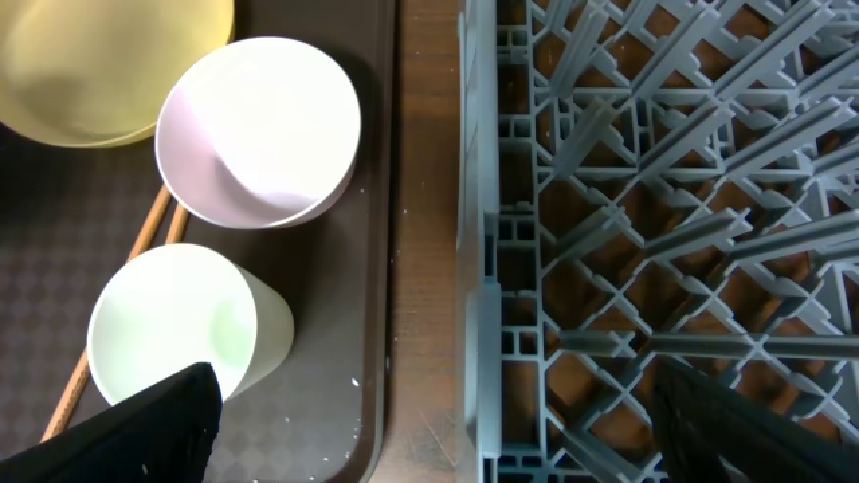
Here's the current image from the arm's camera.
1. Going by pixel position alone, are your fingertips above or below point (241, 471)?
above
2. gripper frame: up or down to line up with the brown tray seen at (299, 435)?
down
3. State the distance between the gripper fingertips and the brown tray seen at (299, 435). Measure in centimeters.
19.4 cm
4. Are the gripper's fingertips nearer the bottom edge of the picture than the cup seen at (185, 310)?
yes
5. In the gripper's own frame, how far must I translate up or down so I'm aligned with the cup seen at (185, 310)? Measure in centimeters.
5.6 cm down
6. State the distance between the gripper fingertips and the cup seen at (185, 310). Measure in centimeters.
18.1 cm
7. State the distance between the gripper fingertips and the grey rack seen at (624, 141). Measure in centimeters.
24.0 cm
